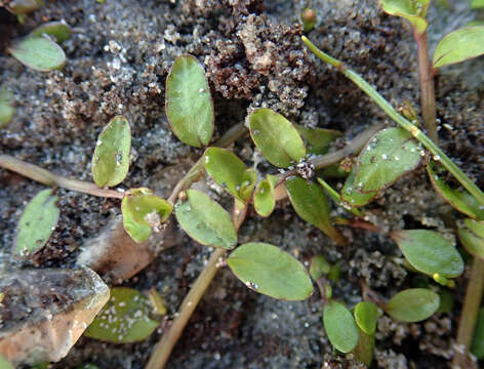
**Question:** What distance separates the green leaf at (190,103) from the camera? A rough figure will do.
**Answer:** ~2 inches

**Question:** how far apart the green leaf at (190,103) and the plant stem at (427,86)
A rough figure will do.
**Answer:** ~1 inch

